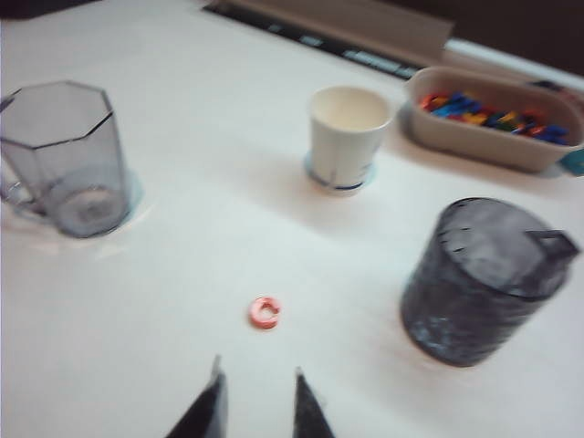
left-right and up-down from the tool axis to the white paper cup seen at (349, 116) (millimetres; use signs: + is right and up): +52, -42
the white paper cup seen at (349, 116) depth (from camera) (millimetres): 395
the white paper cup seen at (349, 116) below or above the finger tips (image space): above
